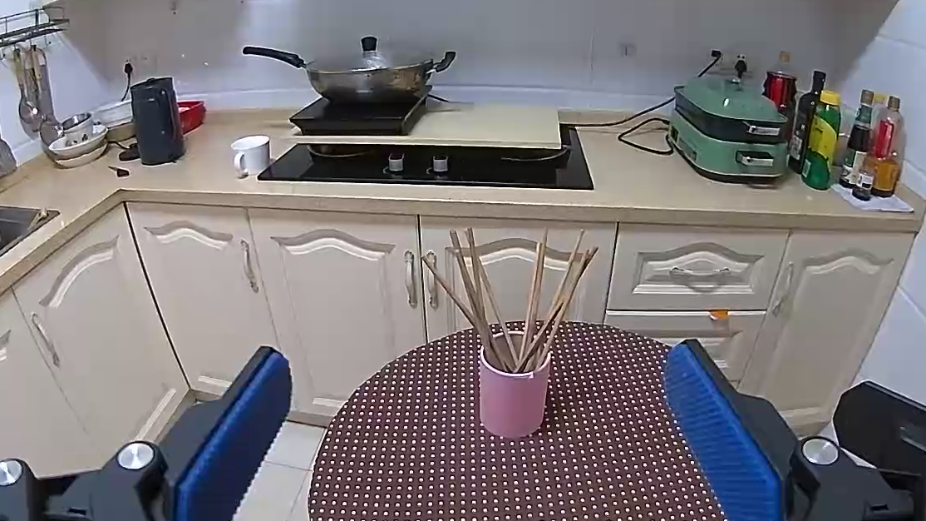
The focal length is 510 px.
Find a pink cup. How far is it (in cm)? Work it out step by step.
Location: (514, 390)
Endpoints: (479, 394), (546, 394)
Size in the image = 546 − 479 = 67 px
Actual size ≈ 7.7 cm
Depth = focal length × actual size ÷ size in the image = 510 × 7.7 ÷ 67 = 58.6 cm
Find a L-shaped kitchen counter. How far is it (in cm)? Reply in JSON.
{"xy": [642, 191], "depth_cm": 102.4}
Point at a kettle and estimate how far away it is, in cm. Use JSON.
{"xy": [157, 121], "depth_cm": 115.0}
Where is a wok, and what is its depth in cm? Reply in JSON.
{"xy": [371, 74], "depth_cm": 109.9}
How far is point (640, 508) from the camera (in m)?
0.465
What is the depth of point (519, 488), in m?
0.500
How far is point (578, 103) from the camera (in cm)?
145.4
